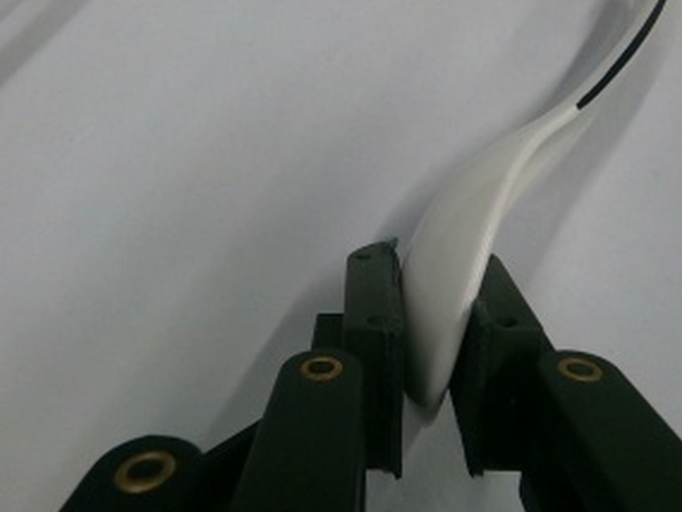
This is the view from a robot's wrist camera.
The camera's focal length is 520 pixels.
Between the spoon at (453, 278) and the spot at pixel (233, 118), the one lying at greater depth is the spot at pixel (233, 118).
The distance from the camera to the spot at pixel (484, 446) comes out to 7.8 centimetres.
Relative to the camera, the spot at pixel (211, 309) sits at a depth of 12.3 centimetres.
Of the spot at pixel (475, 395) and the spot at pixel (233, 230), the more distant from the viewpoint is the spot at pixel (233, 230).
